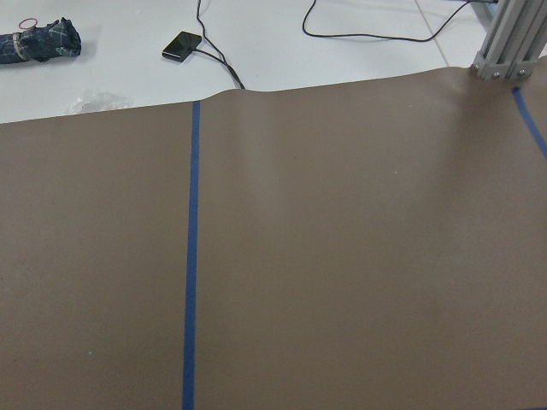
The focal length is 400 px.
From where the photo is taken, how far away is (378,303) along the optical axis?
0.36 m

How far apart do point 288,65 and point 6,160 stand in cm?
46.5

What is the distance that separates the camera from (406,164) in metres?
0.45

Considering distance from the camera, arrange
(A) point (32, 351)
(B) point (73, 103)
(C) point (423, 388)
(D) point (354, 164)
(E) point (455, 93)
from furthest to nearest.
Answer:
(B) point (73, 103), (E) point (455, 93), (D) point (354, 164), (A) point (32, 351), (C) point (423, 388)

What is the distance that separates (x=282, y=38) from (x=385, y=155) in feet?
1.36

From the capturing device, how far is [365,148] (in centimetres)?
46.2

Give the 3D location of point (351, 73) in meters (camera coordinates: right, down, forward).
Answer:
(0.136, -0.231, 0.688)

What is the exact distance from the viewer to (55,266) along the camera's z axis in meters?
0.41

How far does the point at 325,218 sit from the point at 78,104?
0.52 m

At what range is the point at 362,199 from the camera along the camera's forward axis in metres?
0.43

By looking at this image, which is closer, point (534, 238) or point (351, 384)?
point (351, 384)

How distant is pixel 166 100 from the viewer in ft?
2.25

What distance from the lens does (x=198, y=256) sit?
40.6 cm

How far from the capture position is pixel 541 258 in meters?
0.38

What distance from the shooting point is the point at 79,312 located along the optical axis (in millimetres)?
385

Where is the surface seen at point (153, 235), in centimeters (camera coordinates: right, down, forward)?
(-12.8, 3.1, 42.4)

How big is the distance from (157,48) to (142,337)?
0.60 metres

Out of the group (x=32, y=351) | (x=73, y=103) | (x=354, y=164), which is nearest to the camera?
(x=32, y=351)

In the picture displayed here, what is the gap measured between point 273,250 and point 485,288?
20.1cm

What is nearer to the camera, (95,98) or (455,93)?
(455,93)

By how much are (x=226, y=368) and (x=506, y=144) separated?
0.38 m

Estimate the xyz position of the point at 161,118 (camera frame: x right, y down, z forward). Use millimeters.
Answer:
(-145, -115, 517)

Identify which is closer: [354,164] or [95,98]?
[354,164]
